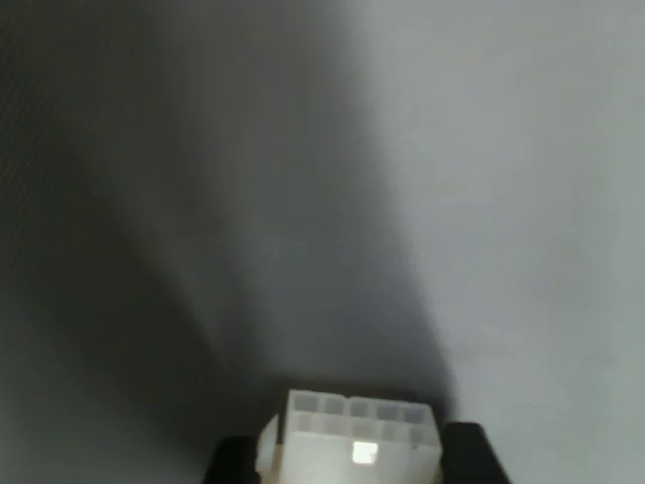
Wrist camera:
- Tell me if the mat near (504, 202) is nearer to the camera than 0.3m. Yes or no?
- yes
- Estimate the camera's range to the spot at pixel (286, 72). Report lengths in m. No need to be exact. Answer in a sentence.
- The spot at pixel (286, 72) lies at roughly 0.11m from the camera.
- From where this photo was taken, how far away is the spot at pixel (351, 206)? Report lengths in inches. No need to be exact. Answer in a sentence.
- The spot at pixel (351, 206) lies at roughly 5in from the camera.
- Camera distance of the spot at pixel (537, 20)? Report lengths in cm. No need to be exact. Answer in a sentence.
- Looking through the camera, the spot at pixel (537, 20) is about 11cm away.
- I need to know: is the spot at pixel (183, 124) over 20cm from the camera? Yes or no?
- no
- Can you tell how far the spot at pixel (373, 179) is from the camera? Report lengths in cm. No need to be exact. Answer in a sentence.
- The spot at pixel (373, 179) sits 12cm from the camera.
